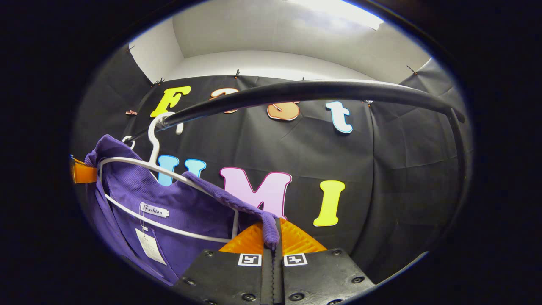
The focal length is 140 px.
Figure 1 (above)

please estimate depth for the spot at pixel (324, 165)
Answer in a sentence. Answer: The camera is separated from the spot at pixel (324, 165) by 682 mm.
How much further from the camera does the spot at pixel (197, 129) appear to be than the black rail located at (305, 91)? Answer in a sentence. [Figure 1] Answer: The depth of the spot at pixel (197, 129) exceeds that of the black rail located at (305, 91) by 603 mm.
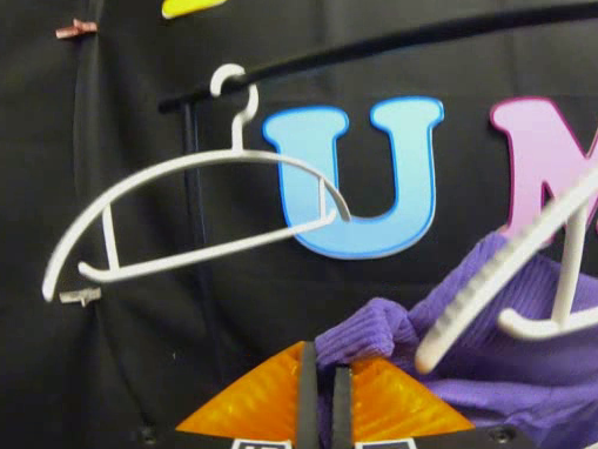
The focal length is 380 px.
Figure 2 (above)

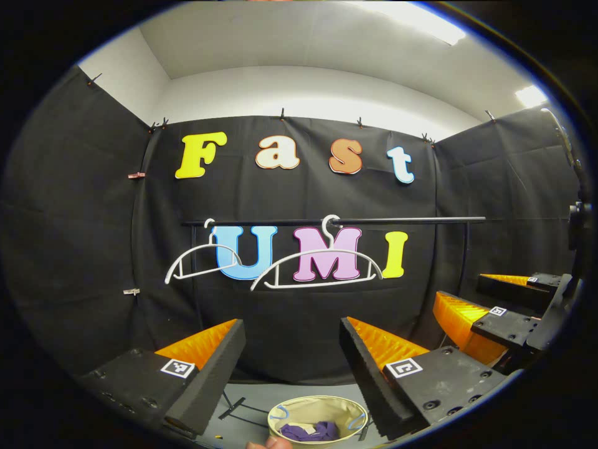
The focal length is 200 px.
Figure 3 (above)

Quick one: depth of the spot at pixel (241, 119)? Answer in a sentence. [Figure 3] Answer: The spot at pixel (241, 119) has a depth from the camera of 1024 mm.
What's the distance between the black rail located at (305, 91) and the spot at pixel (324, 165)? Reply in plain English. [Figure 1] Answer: Straight-line distance, the black rail located at (305, 91) to the spot at pixel (324, 165): 666 mm.
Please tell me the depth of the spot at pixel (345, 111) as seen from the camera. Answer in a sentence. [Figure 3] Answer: From the lens, the spot at pixel (345, 111) is about 1137 mm away.
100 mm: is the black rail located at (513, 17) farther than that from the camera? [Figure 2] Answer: Yes.
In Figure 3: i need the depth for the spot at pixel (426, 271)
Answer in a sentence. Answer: From the lens, the spot at pixel (426, 271) is about 1069 mm away.
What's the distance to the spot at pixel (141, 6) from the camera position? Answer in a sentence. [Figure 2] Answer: Along the camera's viewing axis, the spot at pixel (141, 6) is 706 mm out.
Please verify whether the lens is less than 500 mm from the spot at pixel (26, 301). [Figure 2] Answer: No.
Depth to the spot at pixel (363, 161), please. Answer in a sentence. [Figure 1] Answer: Along the camera's viewing axis, the spot at pixel (363, 161) is 719 mm out.
